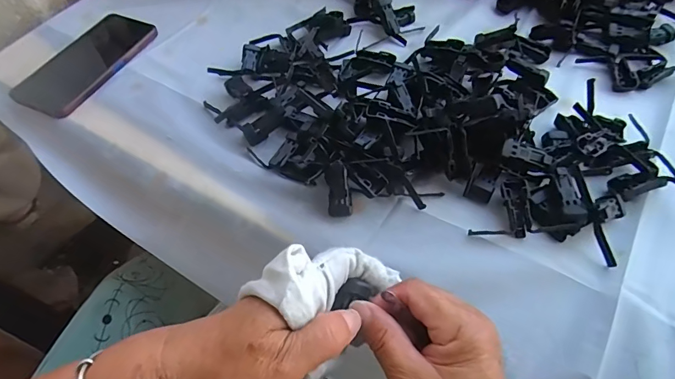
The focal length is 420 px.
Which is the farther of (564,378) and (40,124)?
(40,124)

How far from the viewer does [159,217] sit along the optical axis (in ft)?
1.28

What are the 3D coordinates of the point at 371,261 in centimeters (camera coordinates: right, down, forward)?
(2.2, 4.6, 26.6)

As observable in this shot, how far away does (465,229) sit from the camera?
0.35 metres

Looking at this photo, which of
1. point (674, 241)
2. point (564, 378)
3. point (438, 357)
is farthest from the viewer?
point (674, 241)

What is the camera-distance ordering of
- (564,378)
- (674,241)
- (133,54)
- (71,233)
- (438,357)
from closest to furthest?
(438,357), (564,378), (674,241), (133,54), (71,233)

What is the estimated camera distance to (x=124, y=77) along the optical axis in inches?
18.60

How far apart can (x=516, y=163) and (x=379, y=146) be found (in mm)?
124

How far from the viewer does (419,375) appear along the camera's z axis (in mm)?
225

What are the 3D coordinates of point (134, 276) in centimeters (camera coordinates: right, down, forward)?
(-22.1, 9.5, 45.5)

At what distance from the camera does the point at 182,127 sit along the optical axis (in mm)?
431

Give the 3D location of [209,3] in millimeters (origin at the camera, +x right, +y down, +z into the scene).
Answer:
(-171, -250, 559)

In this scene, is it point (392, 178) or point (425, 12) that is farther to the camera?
point (425, 12)

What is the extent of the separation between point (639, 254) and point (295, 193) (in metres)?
0.29

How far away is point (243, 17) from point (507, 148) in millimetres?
376

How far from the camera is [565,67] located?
18.53 inches

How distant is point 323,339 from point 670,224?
0.32 metres

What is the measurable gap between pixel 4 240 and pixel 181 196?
0.58 m

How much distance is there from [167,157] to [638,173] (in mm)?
434

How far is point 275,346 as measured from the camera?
8.45 inches

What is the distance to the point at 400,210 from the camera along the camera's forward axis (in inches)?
14.66

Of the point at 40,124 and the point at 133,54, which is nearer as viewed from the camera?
the point at 40,124

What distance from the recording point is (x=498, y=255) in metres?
0.34
